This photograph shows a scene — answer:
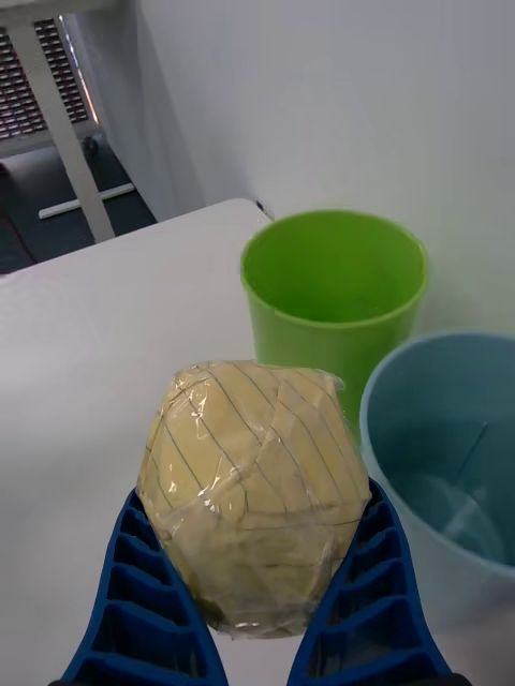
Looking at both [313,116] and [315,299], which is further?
[313,116]

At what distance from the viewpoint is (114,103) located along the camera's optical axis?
2038mm

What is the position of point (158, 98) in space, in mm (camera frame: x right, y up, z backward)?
(-288, 756, -1269)

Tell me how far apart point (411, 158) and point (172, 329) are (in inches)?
15.75

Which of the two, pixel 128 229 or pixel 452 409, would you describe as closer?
pixel 452 409

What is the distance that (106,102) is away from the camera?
228.4cm

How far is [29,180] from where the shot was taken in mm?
2826

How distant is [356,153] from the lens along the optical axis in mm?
517

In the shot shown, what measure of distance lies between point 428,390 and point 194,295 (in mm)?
447

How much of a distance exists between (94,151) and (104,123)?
37.1 centimetres

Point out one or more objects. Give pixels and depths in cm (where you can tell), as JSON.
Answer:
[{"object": "blue bin", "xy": [452, 461], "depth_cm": 40.6}, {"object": "trash", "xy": [254, 488]}, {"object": "green bin", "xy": [334, 295], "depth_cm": 48.7}]

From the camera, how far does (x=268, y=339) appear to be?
1.212ft

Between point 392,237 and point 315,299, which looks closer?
point 392,237

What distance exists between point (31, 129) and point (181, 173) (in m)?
2.201

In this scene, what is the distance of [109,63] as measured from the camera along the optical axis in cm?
176.1

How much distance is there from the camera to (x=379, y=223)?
0.404 meters

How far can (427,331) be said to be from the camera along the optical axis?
526 mm

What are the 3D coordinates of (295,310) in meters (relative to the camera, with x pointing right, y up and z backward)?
(0.050, 0.042, -0.499)
